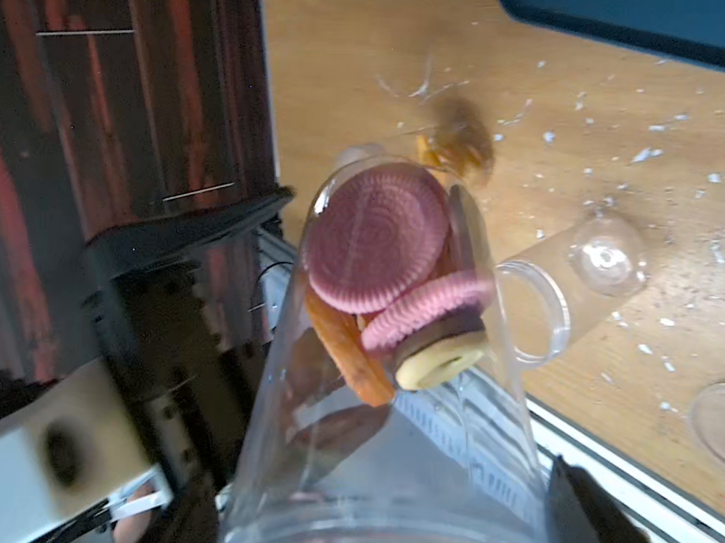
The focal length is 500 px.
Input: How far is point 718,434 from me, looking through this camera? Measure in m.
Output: 0.352m.
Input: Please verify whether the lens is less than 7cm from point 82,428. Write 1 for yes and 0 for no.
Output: 0
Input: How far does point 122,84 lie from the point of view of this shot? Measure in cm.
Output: 66.5cm.
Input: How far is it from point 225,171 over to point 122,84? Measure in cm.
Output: 19.1cm.
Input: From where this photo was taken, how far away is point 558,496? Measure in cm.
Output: 9.3cm.
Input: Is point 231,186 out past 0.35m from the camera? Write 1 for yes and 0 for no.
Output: 1
